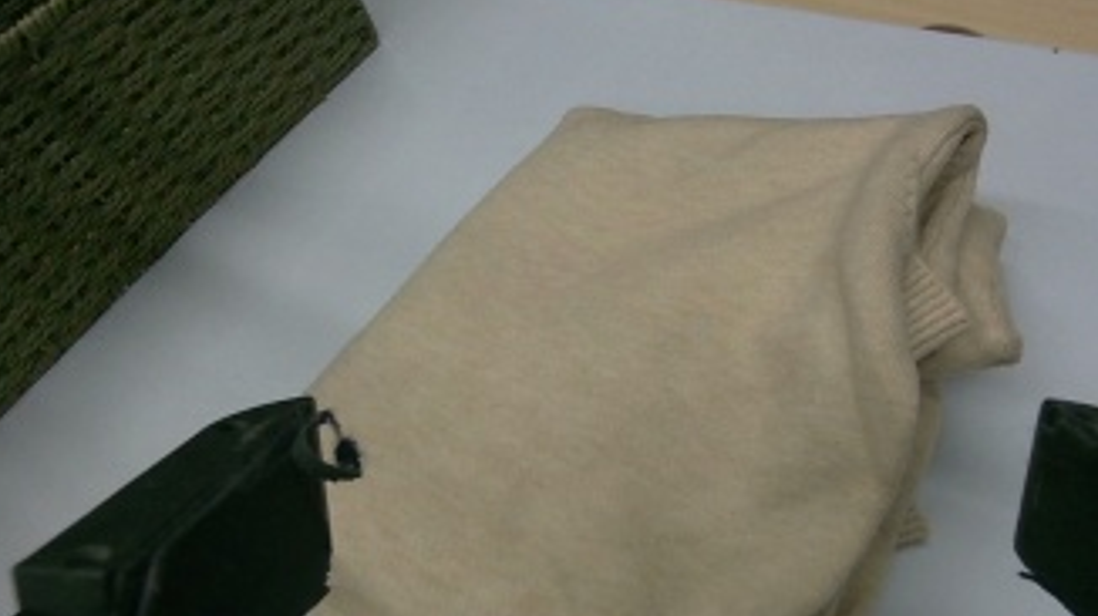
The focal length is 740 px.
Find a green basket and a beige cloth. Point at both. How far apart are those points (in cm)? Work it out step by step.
Green basket: pixel (99, 89), depth ≈ 34.2 cm
Beige cloth: pixel (634, 388), depth ≈ 23.4 cm
Difference in the image plane ≈ 28.4 cm
Depth difference = 34.2 − 23.4 = 10.8 cm
Total distance = √(difference in the image plane² + depth difference²) = √(28.4² + 10.8²) = 30.4 cm
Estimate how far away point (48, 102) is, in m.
0.328
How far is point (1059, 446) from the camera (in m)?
0.079
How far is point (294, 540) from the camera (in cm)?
7.7
